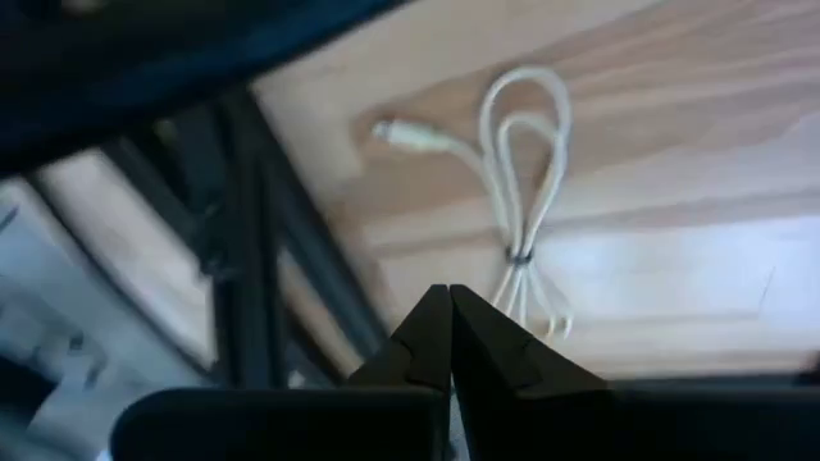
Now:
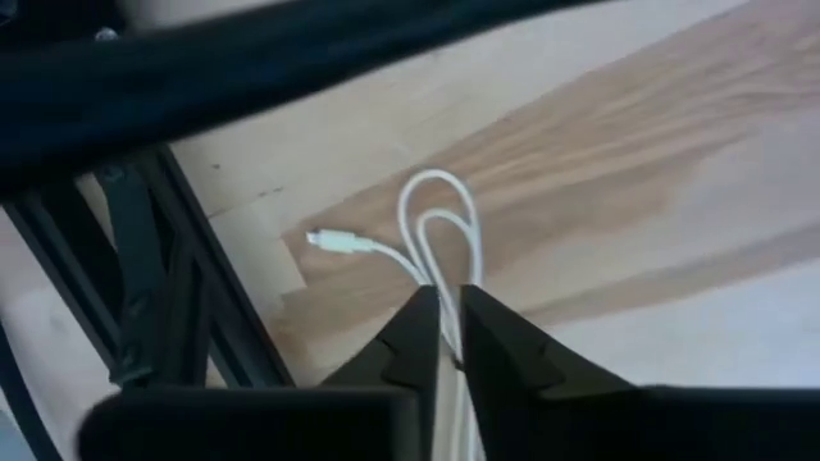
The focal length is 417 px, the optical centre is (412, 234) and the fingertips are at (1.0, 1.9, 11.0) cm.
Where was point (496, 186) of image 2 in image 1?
[599, 93]
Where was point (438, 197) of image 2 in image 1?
[530, 99]
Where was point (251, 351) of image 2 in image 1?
[310, 230]
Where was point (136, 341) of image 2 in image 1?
[219, 243]
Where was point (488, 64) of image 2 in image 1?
out of view
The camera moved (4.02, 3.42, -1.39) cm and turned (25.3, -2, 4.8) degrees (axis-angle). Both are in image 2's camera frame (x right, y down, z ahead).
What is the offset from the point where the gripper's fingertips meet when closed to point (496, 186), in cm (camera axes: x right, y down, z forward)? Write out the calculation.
Same point in image 1: (599, 93)
Lens distortion: small
With the camera's turn undone = (599, 93) rotated by (-25.3, 2, -4.8) degrees = (602, 266)
Shift in x = 602 - 496 = 106 px
Pixels from centre = 602 - 412 = 190 px
Depth = (focal length * move right - pixels from centre * move ahead) / shift = (417 * 4.02 - 190 * (-1.39)) / 106 = (1676.34 - (-264.1)) / 106 = 1940.44 / 106 = 18.3 cm
Right of the camera = (x - centre x) * depth / focal length = (496 - 412) * 18.3 / 417 = 3.7 cm
Down from the camera = (y - centre y) * depth / focal length = (186 - 234) * 18.3 / 417 = -2.1 cm
Offset = (right, down, depth) - fingertips = (3.7, -2.1, 18.3) - (1.0, 1.9, 11.0) = (2.7, -4.0, 7.3) cm
Between the fingers? no
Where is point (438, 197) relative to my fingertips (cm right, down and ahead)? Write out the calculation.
Same point in image 1: (530, 99)
Lens distortion: small
With the camera's turn undone = (530, 99) rotated by (-25.3, 2, -4.8) degrees = (537, 278)
Shift in x = 537 - 438 = 99 px
Pixels from centre = 537 - 412 = 125 px
Depth = (focal length * move right - pixels from centre * move ahead) / shift = (417 * 4.02 - 125 * (-1.39)) / 99 = (1676.34 - (-173.75)) / 99 = 1850.09 / 99 = 18.7 cm
Right of the camera = (x - centre x) * depth / focal length = (438 - 412) * 18.7 / 417 = 1.2 cm
Down from the camera = (y - centre y) * depth / focal length = (197 - 234) * 18.7 / 417 = -1.7 cm
Offset = (right, down, depth) - fingertips = (1.2, -1.7, 18.7) - (1.0, 1.9, 11.0) = (0.2, -3.6, 7.7) cm
Between the fingers? no
